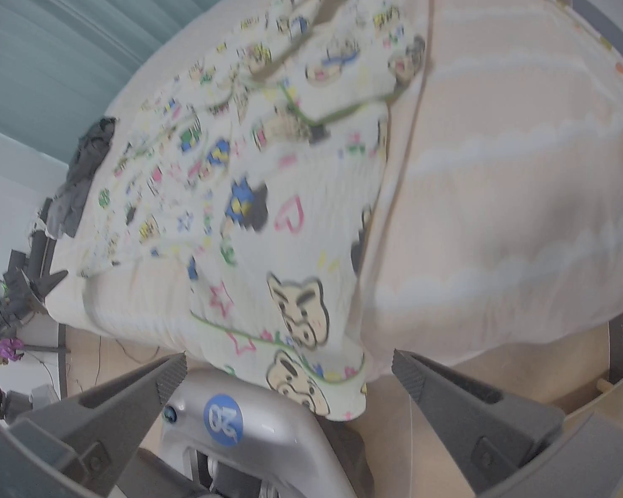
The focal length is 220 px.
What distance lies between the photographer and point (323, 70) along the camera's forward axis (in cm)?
13.8

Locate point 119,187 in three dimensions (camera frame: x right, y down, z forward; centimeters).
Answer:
(-37.3, -12.3, 32.0)

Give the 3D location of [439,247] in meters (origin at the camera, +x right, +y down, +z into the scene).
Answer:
(0.074, -0.001, 0.119)

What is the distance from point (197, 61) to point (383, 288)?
0.56 meters

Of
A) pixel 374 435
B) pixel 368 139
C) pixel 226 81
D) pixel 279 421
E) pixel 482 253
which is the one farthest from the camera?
pixel 374 435

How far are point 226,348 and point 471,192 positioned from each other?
0.20 metres

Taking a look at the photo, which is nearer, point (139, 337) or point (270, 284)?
point (270, 284)

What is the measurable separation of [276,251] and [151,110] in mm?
535

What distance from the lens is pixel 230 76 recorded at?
24.7cm

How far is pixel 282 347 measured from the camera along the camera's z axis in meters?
0.14

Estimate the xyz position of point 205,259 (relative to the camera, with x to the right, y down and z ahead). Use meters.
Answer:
(-0.090, 0.009, 0.172)

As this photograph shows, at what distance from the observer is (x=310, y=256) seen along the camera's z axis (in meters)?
0.13

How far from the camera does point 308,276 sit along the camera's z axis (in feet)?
0.42

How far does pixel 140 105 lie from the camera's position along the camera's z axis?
0.46 meters

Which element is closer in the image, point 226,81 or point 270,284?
point 270,284

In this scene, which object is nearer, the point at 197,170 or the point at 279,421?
the point at 197,170

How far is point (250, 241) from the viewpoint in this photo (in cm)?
15.0

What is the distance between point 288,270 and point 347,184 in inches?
2.46

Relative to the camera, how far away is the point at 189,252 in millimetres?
182

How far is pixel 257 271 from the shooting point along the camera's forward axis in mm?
149

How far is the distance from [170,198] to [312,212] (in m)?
0.20

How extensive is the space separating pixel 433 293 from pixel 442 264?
17 millimetres

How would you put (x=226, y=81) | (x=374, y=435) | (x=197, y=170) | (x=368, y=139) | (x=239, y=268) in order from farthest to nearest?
(x=374, y=435), (x=226, y=81), (x=197, y=170), (x=239, y=268), (x=368, y=139)
